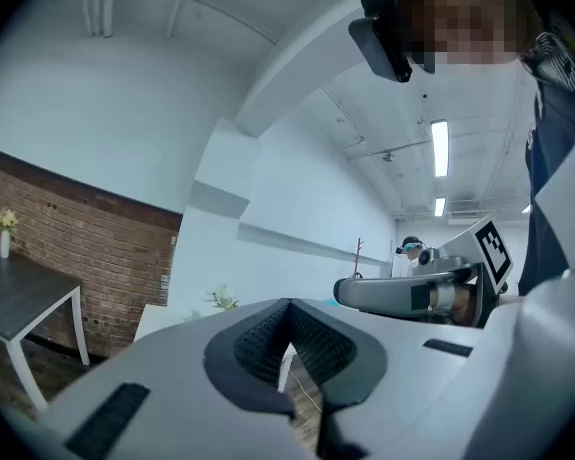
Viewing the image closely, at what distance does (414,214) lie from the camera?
3773mm

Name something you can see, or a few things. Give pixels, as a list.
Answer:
- dark table (13, 296)
- small vase (5, 239)

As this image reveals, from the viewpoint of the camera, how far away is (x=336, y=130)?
192.1cm

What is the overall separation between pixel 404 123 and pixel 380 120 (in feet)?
1.194

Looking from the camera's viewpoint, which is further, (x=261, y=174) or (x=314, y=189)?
(x=314, y=189)

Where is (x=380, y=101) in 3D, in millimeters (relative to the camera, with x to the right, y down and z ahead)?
(1201, -1658, 1394)

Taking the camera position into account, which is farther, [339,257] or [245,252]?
[339,257]

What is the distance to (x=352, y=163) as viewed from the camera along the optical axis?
8.285ft

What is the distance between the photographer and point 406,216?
4047mm

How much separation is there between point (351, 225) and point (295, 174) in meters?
1.382

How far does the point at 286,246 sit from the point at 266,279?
1.392 ft

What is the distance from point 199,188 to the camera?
0.845 meters

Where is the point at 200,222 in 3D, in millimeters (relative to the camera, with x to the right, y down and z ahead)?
(-599, -50, 958)

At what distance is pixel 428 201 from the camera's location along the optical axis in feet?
10.551

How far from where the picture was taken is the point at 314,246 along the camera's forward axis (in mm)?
2000

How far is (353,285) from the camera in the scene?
10.3cm

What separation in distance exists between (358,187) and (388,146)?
0.910m

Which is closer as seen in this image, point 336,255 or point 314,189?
point 314,189
